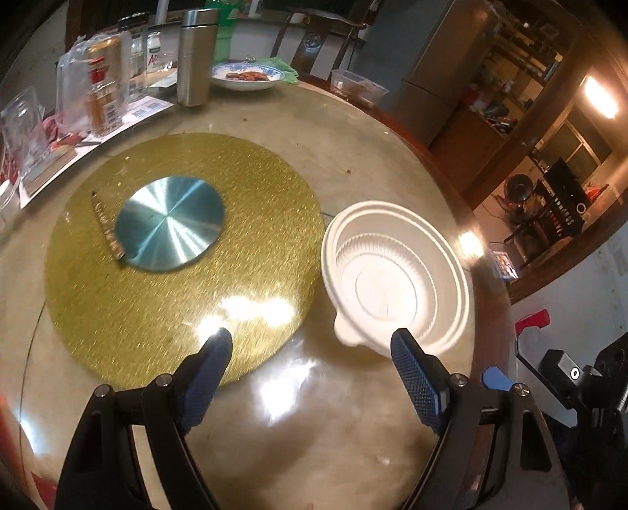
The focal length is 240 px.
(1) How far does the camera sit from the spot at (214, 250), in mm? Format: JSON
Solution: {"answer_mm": 207}
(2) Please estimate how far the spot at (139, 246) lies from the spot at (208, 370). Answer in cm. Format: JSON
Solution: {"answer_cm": 16.1}
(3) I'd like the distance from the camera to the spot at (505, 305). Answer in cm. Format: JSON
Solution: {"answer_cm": 33.1}
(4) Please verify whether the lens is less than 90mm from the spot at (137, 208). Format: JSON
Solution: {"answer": false}
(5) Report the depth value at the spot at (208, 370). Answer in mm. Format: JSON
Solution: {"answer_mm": 85}
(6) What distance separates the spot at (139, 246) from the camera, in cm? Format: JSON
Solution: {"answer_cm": 18.1}
